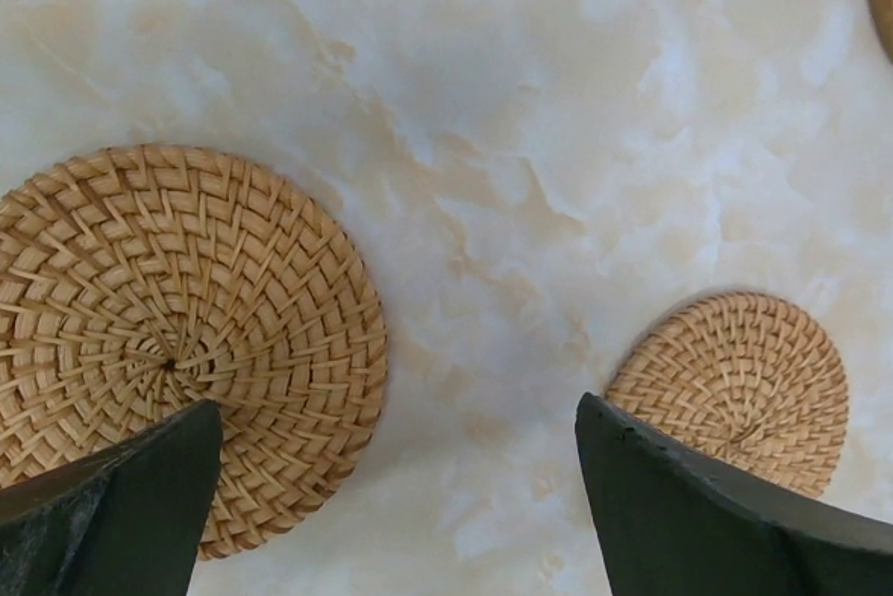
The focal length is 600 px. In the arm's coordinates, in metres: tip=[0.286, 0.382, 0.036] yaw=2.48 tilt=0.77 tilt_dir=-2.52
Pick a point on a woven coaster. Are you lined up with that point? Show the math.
Woven coaster: pixel (147, 279)
Going straight down, the gripper lands at: (386, 395)
Gap right in the image ≈ -0.059 m
Gap up in the image ≈ 0.032 m
Image right, in the arm's axes = (cos(yaw), sin(yaw)) = (cos(2.48), sin(2.48)) = (-0.789, 0.614)
Image up, in the arm's axes = (-sin(yaw), cos(yaw)) = (-0.614, -0.789)
Move = gap right × image right + gap up × image up = -0.059 × (-0.789, 0.614) + 0.032 × (-0.614, -0.789) = (0.027, -0.061) m
New position = tip + move = (0.286, 0.382) + (0.027, -0.061) = (0.313, 0.321) m
Distance to move = √(0.027² + (-0.061)²) = 0.067 m
Lined up (within 0.02 m)? 0.067 ≥ 0.02, so no
